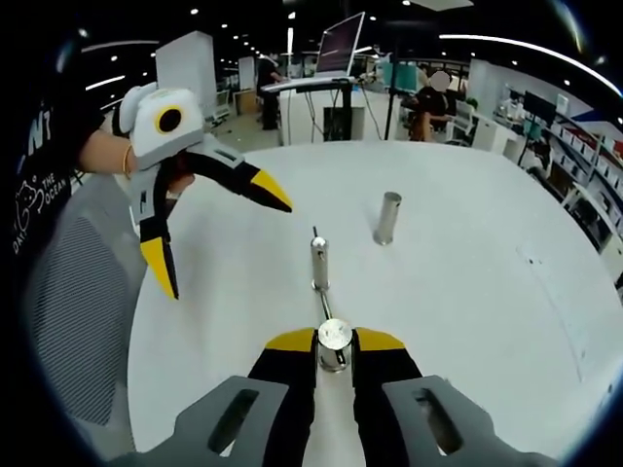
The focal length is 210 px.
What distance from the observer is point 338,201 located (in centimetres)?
30.9

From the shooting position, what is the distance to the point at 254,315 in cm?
18.0

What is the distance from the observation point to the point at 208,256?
23.2 centimetres

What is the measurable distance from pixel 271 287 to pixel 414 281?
0.499 ft

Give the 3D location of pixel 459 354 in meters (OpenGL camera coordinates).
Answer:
(0.129, -0.112, -0.142)

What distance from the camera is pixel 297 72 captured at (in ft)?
11.52

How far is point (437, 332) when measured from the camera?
0.16 meters

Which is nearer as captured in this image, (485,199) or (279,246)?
(279,246)

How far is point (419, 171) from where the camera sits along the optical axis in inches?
15.54

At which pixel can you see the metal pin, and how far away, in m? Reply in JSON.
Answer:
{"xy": [333, 334], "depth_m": 0.110}

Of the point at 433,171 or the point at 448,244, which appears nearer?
the point at 448,244

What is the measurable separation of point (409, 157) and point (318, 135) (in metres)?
1.71

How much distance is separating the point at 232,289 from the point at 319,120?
6.801ft

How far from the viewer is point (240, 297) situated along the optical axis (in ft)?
0.64

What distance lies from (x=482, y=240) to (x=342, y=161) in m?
0.31

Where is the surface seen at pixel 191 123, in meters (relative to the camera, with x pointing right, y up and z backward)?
(-0.123, 0.106, -0.139)

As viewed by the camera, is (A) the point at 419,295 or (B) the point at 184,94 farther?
(A) the point at 419,295

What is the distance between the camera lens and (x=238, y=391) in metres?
0.05
